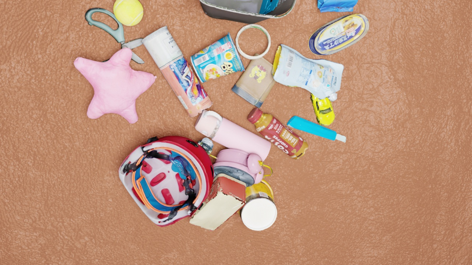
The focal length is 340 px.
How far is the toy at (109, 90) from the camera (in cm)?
80.8
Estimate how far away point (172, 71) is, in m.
0.783
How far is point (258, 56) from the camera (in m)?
0.828
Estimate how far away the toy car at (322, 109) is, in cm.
90.2
